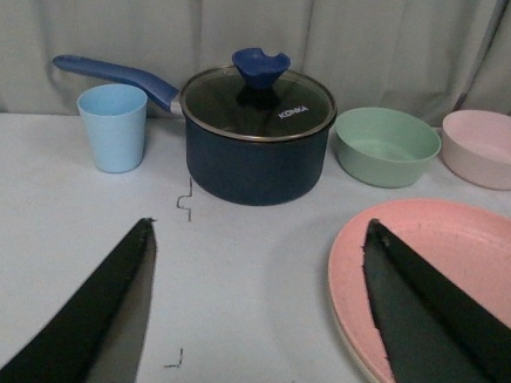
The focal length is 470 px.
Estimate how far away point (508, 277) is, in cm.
41.4
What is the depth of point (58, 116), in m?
0.66
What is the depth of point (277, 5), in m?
0.55
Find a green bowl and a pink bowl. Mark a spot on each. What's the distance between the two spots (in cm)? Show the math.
Green bowl: at (386, 146), depth ≈ 60.4 cm
Pink bowl: at (486, 141), depth ≈ 61.0 cm
Gap in the image plane ≈ 13.6 cm
Depth gap = 61.0 − 60.4 = 0.6 cm
Straight-line distance = √(gap in the image plane² + depth gap²) = √(13.6² + 0.6²) = 13.6 cm
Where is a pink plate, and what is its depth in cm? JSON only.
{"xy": [510, 268], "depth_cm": 42.1}
